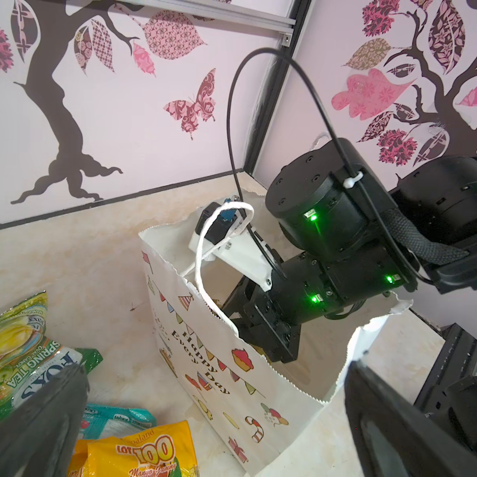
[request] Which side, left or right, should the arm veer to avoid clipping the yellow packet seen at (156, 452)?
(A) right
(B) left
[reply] (A)
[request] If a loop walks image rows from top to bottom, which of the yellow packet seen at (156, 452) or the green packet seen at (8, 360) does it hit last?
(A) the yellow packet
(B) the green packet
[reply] (A)
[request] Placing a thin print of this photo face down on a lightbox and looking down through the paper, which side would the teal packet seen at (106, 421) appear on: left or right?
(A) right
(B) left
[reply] (A)
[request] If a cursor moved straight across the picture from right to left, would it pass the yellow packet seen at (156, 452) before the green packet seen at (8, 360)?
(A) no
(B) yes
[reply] (B)
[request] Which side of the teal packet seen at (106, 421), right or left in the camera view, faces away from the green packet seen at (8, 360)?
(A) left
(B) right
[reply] (B)
